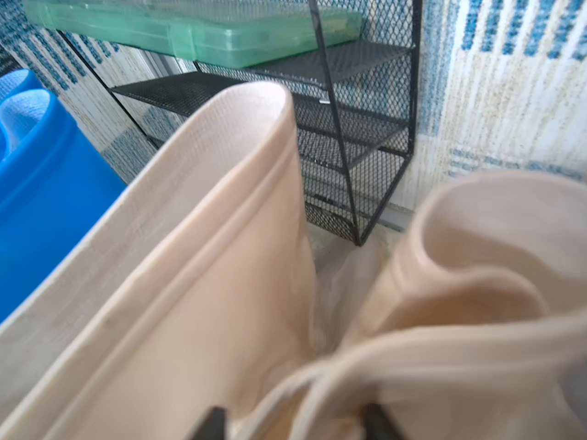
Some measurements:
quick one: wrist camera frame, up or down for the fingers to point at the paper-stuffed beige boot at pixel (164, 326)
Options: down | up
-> up
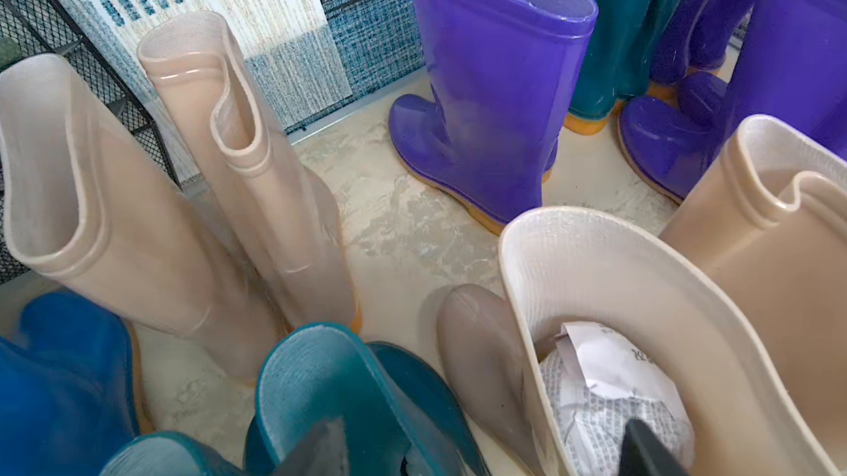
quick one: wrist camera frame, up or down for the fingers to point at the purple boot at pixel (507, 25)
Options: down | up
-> up
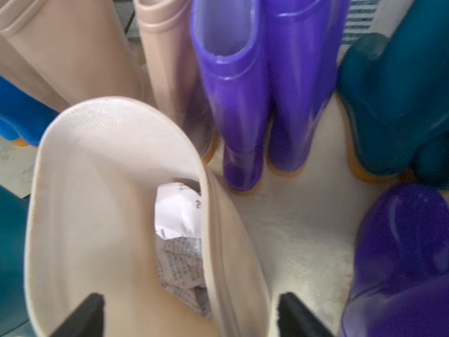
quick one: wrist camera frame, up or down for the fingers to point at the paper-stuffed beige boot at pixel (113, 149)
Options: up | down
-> up
